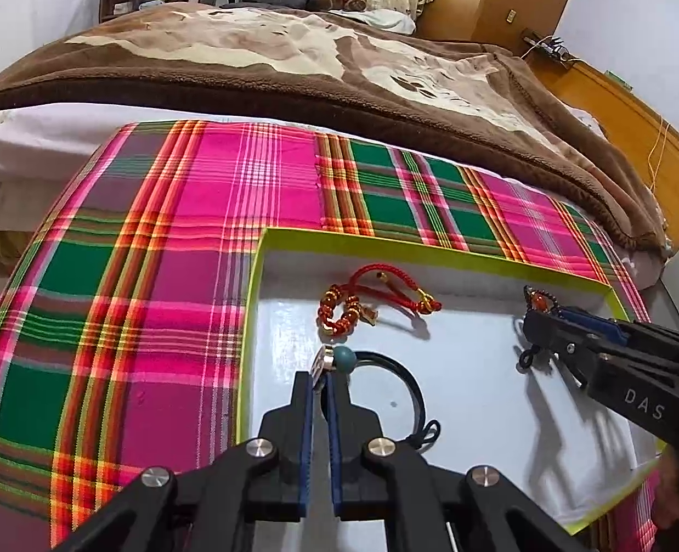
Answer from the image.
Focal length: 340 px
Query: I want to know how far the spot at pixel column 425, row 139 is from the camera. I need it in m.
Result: About 0.419 m
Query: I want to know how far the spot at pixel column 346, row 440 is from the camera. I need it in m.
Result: About 0.076 m
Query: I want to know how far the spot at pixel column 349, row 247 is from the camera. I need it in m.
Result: About 0.163 m
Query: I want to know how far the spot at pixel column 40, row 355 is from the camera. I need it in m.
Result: About 0.105 m
